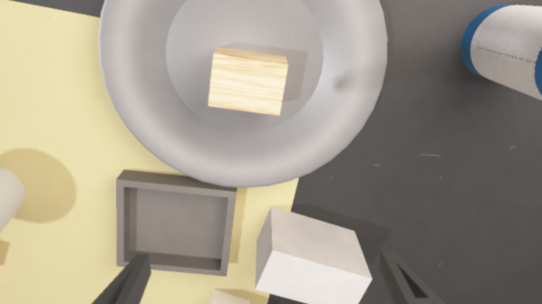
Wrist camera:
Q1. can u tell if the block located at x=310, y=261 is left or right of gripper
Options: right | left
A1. right

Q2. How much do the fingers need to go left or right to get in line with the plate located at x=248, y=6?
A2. left 1.2cm

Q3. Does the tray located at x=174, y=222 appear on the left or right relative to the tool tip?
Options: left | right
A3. left

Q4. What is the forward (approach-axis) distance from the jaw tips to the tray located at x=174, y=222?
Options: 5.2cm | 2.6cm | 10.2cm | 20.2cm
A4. 20.2cm

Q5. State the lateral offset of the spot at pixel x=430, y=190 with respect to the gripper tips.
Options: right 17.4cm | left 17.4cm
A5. right 17.4cm

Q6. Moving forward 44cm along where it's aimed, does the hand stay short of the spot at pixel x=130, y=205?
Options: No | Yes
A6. No

